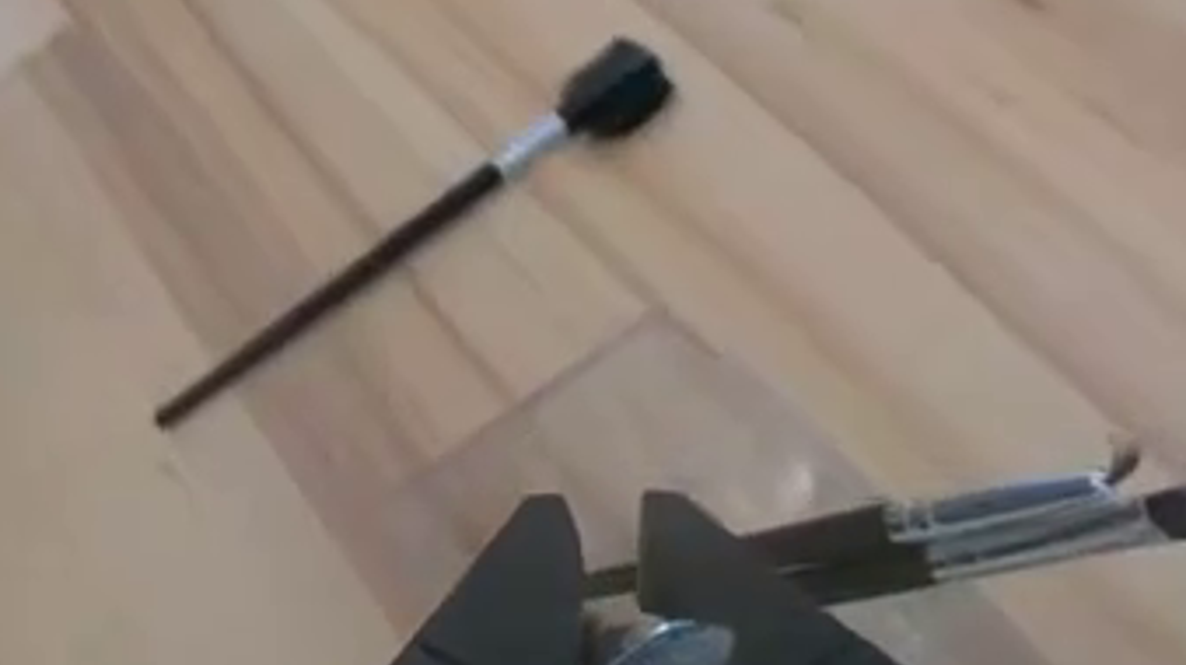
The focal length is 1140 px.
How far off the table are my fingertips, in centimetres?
13.5 cm
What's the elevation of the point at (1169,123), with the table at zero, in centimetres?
0.0 cm
